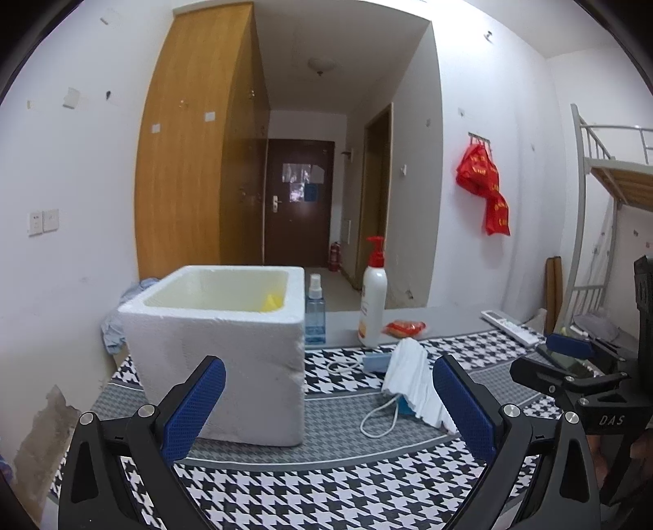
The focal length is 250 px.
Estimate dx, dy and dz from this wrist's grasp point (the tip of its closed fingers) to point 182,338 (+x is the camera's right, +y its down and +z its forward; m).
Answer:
(-0.121, 0.011, 0.050)

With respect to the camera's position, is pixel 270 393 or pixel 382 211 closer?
pixel 270 393

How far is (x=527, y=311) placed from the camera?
173.8cm

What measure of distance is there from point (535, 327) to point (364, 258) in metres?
2.052

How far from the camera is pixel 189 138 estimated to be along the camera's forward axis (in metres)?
1.088

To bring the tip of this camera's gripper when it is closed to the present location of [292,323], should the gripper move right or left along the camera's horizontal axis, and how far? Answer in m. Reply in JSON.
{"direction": "left", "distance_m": 0.027}

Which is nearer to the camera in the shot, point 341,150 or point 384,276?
point 384,276

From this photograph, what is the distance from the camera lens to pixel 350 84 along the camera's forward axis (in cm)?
228.1

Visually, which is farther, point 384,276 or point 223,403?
point 384,276

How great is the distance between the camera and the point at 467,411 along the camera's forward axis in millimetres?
72

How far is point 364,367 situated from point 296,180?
3.681 m

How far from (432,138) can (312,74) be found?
182.1cm

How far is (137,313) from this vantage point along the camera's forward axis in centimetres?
17.1

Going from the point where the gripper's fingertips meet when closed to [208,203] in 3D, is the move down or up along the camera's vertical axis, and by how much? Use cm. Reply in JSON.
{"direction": "up", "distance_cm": 47.8}

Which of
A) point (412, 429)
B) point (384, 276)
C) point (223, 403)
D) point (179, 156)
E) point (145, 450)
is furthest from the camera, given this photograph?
point (179, 156)

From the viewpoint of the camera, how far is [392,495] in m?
0.173

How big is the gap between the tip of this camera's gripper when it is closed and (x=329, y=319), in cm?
42.8

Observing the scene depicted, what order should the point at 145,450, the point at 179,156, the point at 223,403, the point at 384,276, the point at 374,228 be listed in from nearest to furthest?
the point at 145,450
the point at 223,403
the point at 384,276
the point at 179,156
the point at 374,228

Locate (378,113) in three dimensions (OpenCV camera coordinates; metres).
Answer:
(0.521, -1.762, 2.128)

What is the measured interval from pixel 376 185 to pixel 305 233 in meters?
1.514

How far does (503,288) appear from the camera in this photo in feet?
5.260

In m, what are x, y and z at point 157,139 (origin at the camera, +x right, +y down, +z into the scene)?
(-1.005, -0.848, 1.043)

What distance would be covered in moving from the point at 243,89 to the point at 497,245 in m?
2.131

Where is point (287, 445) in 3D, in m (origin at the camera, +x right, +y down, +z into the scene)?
(-0.045, 0.177, 0.231)

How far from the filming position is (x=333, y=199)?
3.770 meters

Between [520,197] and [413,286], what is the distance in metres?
1.121

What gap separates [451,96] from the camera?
112.3 centimetres
